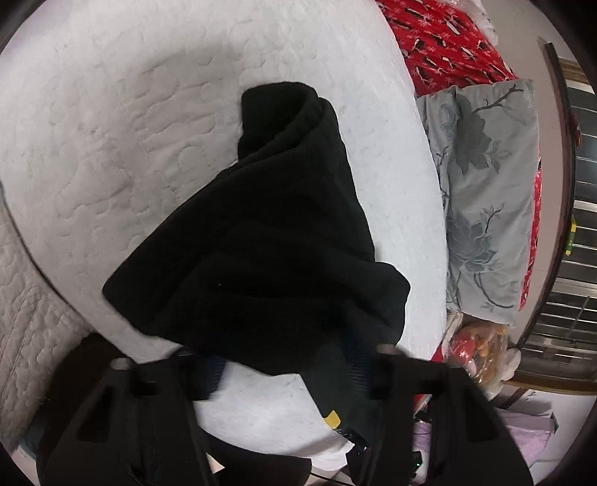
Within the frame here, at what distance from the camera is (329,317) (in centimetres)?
12.6

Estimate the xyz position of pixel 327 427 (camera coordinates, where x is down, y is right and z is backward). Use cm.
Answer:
(27.2, 4.6, -26.1)

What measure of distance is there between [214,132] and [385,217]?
0.636ft

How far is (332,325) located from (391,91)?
302mm

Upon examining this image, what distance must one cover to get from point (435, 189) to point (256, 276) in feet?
1.342

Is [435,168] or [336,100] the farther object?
[435,168]

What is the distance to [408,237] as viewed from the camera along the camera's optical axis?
293mm

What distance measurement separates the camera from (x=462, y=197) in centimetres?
40.1

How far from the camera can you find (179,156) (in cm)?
10.6

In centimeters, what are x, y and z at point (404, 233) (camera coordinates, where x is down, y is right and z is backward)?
(-1.2, 13.9, -28.1)

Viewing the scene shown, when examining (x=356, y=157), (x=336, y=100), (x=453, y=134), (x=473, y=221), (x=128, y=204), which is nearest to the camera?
(x=128, y=204)

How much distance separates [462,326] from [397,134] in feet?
3.718

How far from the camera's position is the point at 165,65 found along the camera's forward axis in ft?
0.278

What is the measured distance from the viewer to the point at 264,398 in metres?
0.176

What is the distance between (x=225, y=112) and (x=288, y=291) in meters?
0.112

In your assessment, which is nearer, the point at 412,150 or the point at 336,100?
the point at 336,100

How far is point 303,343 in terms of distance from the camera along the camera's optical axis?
119 mm

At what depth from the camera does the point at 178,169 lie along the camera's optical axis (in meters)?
0.107

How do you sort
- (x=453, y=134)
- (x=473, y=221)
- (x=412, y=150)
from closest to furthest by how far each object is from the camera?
(x=412, y=150), (x=453, y=134), (x=473, y=221)

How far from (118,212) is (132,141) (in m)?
0.039

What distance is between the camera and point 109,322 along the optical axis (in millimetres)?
97

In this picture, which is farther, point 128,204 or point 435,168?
point 435,168

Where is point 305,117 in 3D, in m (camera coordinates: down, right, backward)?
(-0.076, 0.005, -0.125)
